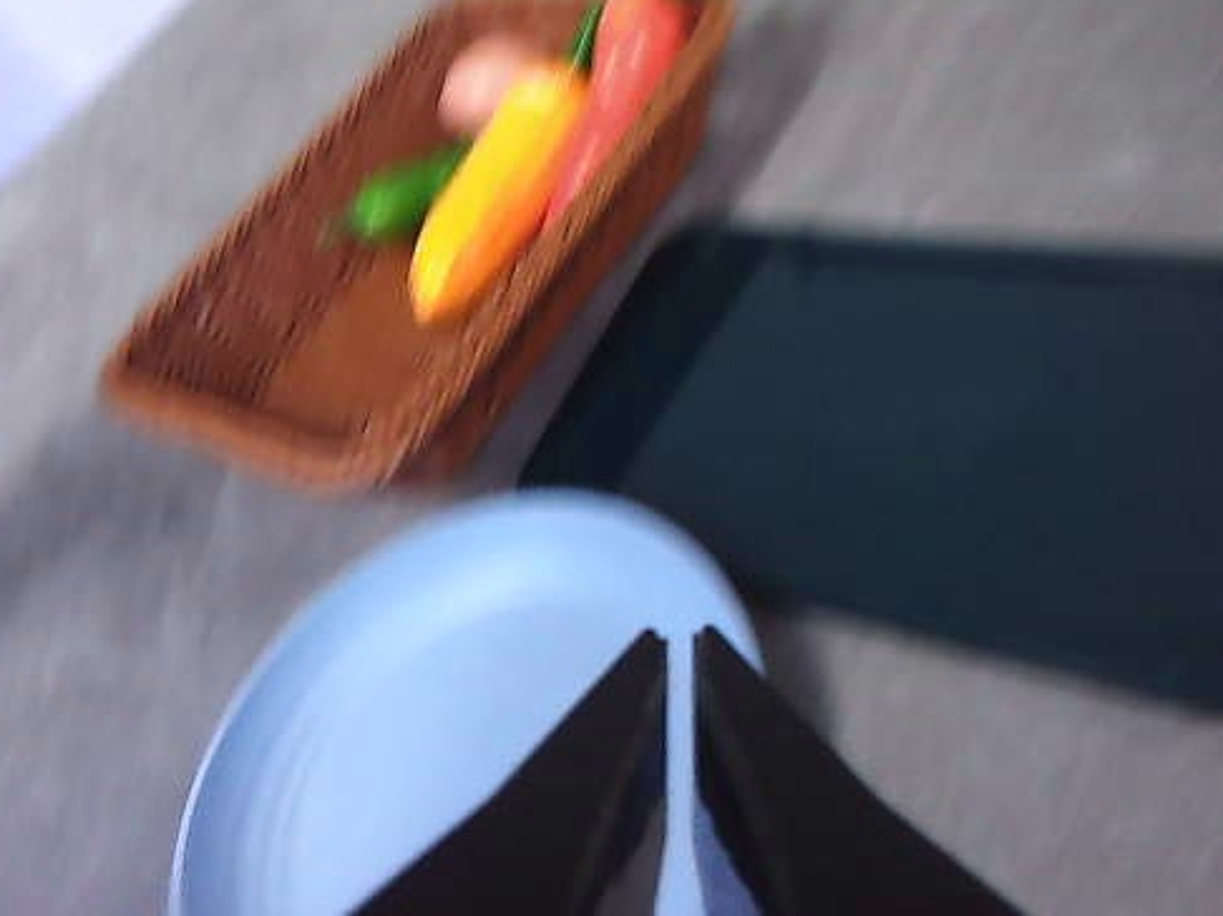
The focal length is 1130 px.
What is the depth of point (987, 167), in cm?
45.5
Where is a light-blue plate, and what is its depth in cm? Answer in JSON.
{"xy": [416, 733], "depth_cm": 38.6}
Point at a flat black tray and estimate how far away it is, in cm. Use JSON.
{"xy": [982, 444], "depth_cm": 37.2}
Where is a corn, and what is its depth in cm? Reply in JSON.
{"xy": [497, 189], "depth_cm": 48.1}
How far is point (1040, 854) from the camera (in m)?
0.292
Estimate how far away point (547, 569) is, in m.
0.403
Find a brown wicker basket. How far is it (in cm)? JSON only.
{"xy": [280, 356], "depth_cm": 53.1}
